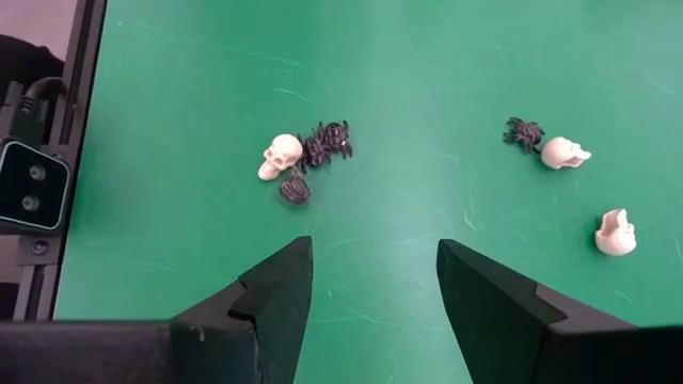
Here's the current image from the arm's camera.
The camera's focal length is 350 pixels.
> How wide is the cream skull, so I know how far to open the claw?
around 1.9 centimetres
> Estimate depth: the cream skull.
around 22.9 centimetres
> Longest visible extent of the cream skull?
around 3.7 centimetres
